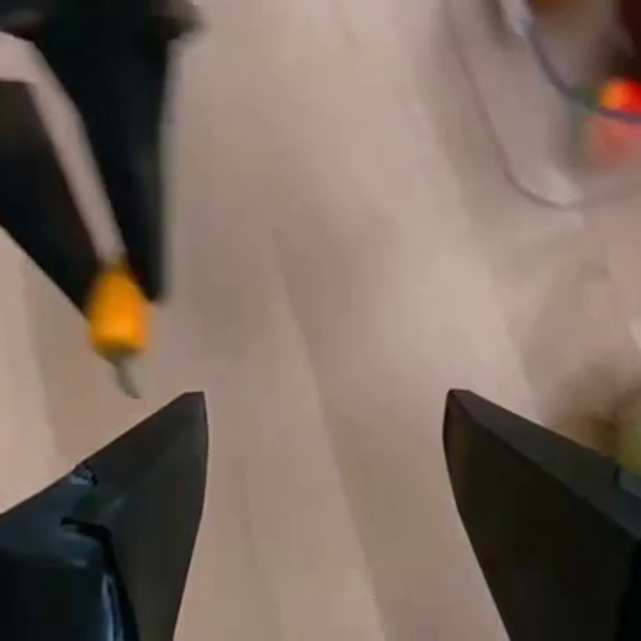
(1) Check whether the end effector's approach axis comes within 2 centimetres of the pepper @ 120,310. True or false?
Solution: False
